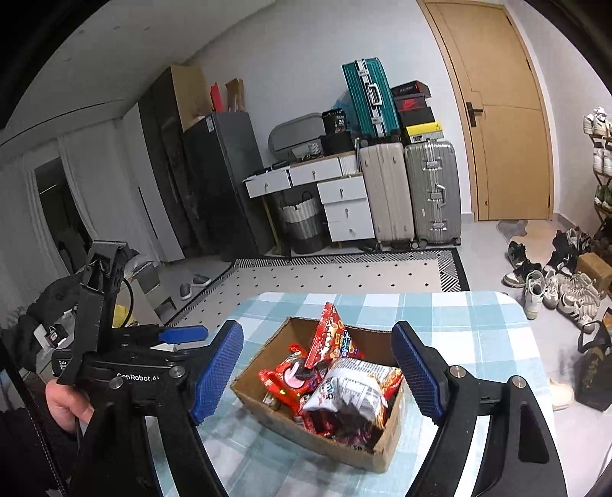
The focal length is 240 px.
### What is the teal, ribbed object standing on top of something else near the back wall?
A suitcase

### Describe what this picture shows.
A hand-held gripper with blue pads is held over a cardboard box of snack packets on a checked tablecloth, in a room with suitcases, a white desk, a wooden door and many shoes.

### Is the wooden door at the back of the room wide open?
No, it's closed.

### Is point (210, 441) nearer to the camera than point (211, 107), or the other way round?
point (210, 441)

